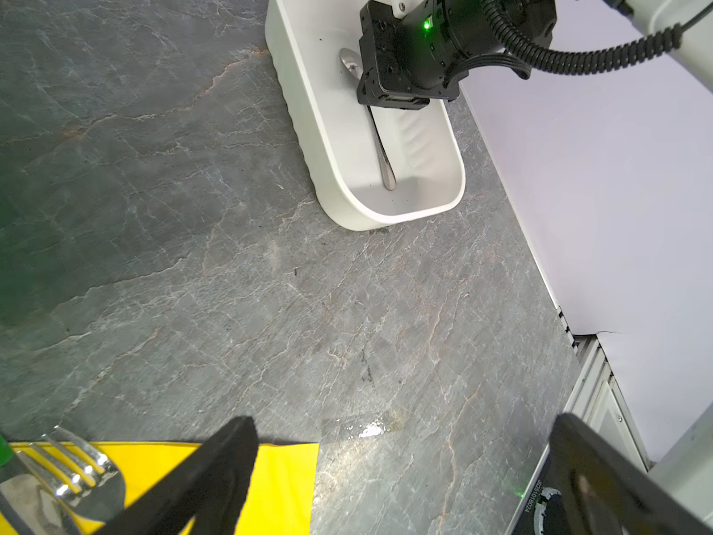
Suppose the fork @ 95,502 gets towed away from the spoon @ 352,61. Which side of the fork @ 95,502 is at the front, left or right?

Left.

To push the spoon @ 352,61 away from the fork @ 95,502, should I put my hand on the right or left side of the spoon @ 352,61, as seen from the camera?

Left.

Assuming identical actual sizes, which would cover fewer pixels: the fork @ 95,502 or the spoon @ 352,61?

The spoon.

